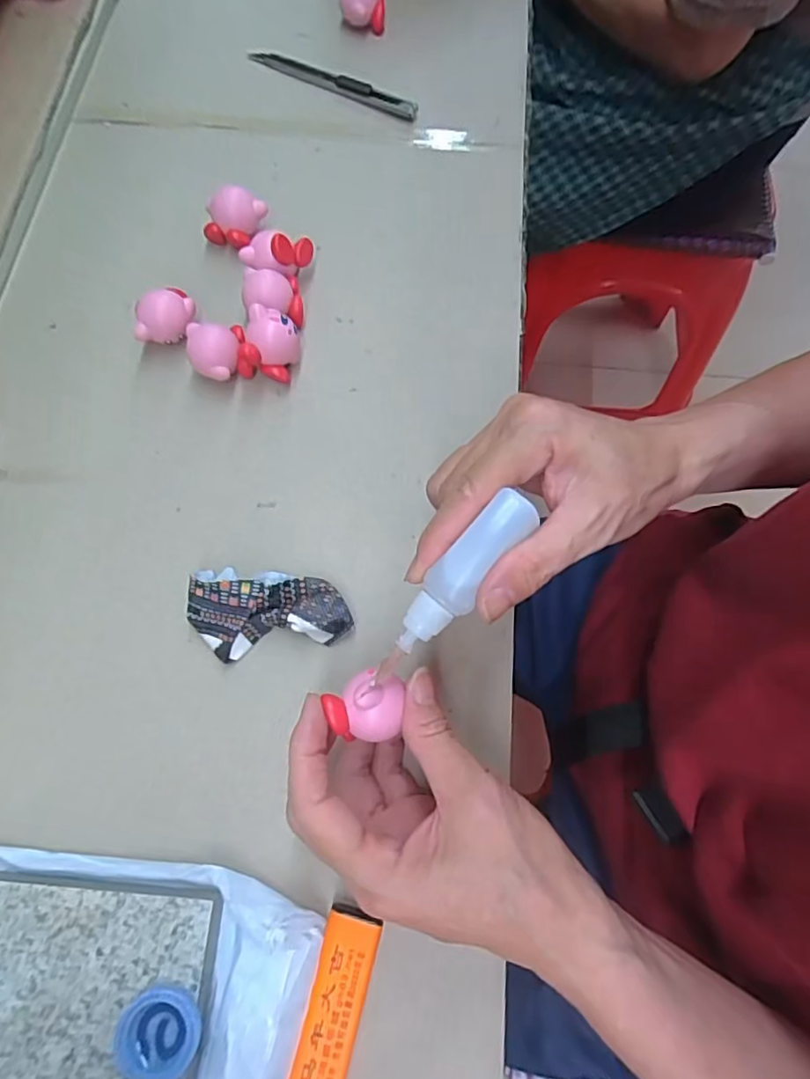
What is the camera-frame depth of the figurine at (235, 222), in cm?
37.5
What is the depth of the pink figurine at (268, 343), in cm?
33.7
